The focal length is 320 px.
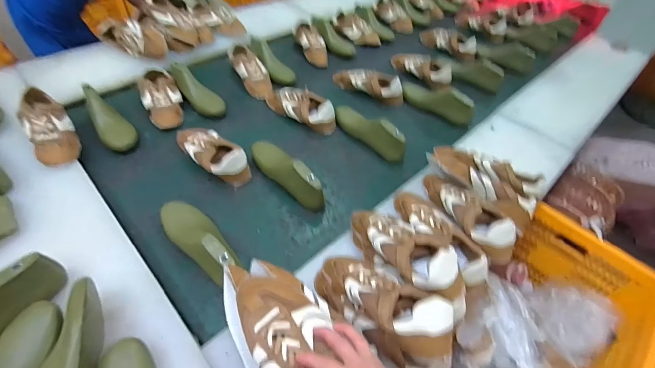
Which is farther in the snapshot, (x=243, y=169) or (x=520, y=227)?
(x=243, y=169)

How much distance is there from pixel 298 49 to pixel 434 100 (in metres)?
0.598

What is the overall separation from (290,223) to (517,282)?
758 millimetres

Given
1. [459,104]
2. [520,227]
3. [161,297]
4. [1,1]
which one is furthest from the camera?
[1,1]

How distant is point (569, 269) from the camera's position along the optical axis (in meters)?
0.933

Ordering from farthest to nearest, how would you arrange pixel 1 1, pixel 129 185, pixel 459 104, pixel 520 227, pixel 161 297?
pixel 1 1, pixel 459 104, pixel 129 185, pixel 520 227, pixel 161 297

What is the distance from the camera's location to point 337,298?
0.535 metres

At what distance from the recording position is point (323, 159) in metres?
0.895

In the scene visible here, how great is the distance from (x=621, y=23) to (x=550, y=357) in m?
1.491

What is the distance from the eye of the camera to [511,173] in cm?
70.4

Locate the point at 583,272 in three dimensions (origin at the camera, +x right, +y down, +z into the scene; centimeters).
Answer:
(72.8, 25.1, 90.6)

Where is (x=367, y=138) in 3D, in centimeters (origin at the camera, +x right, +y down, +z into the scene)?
(11.2, -12.8, 90.4)

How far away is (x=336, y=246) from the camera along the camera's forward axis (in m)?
0.685

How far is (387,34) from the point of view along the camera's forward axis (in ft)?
4.437

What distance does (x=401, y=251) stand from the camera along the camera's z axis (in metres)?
0.526

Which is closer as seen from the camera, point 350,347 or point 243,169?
point 350,347

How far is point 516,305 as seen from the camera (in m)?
0.808

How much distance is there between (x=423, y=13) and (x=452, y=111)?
0.881 meters

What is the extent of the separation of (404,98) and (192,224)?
0.754 metres

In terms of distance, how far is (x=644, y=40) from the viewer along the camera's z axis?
1.357 m

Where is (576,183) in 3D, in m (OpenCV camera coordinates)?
(0.793, -0.002, 1.014)

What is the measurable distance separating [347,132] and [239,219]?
410 mm

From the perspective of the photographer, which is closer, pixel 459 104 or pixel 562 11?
pixel 459 104
